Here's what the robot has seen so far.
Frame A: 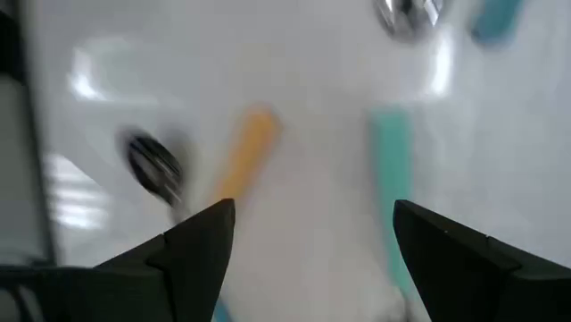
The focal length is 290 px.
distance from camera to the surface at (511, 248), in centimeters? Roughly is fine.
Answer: 7
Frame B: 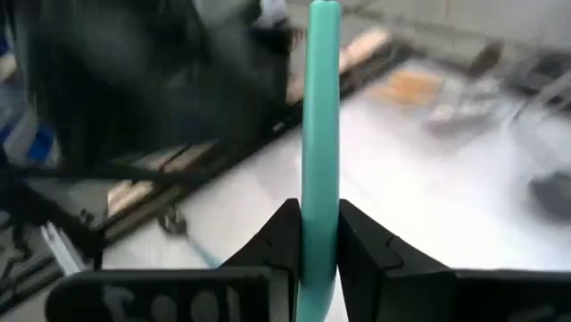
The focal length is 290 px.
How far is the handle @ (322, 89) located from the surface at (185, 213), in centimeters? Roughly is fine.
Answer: 49
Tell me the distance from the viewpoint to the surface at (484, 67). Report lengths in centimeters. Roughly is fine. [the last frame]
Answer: 49
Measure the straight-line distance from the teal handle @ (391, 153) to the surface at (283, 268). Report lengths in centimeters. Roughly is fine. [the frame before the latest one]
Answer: 11
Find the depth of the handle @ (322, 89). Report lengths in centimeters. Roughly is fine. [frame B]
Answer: 9
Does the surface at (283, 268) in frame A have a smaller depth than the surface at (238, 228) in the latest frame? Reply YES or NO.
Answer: YES
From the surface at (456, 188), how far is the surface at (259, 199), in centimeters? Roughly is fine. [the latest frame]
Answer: 29
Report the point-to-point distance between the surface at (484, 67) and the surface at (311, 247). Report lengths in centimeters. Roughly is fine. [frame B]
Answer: 55
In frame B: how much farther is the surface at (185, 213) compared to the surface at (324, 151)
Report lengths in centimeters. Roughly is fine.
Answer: 43
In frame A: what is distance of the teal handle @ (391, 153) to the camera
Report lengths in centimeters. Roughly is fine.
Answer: 18
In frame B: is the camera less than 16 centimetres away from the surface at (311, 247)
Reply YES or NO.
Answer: YES
